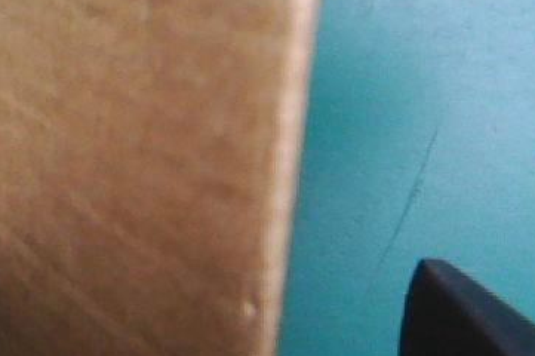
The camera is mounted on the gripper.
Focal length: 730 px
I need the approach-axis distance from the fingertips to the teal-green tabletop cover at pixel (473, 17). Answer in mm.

About 57mm along the axis.

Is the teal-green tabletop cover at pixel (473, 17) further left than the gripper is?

no

